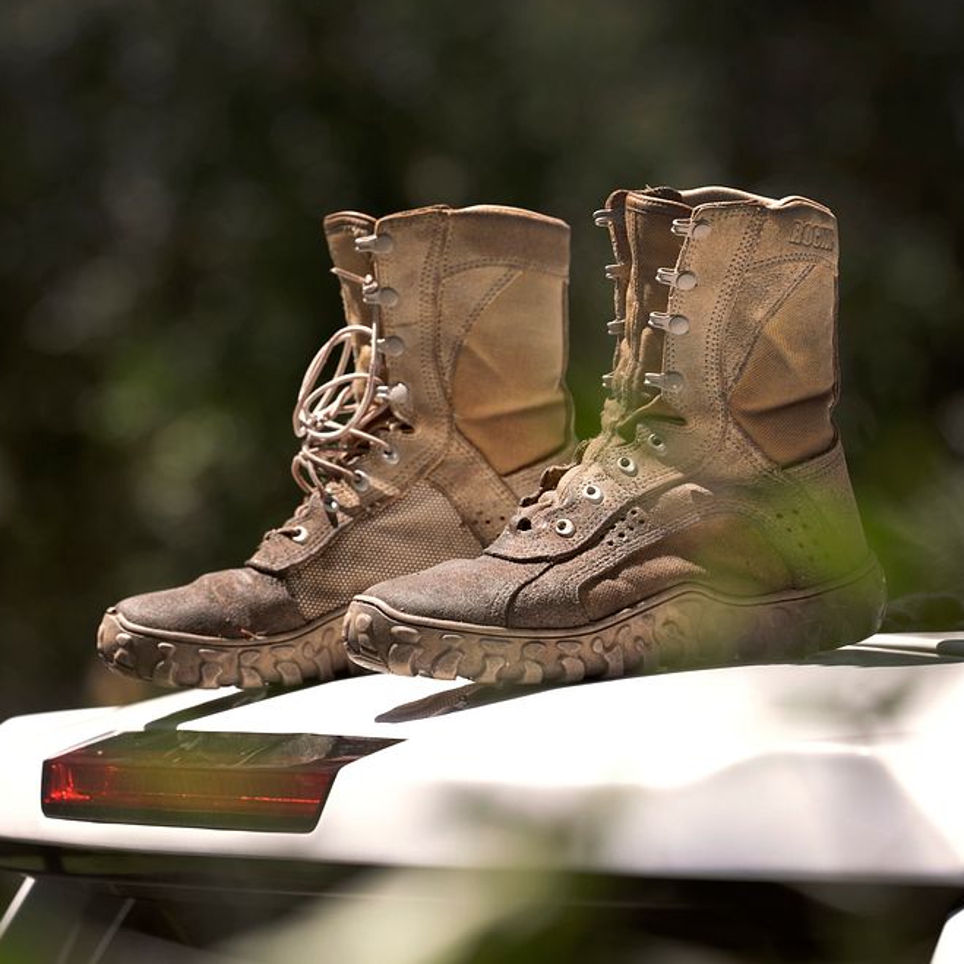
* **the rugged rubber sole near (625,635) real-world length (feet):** 0.9
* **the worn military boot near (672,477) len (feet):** 1.0
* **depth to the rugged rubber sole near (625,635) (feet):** 4.7
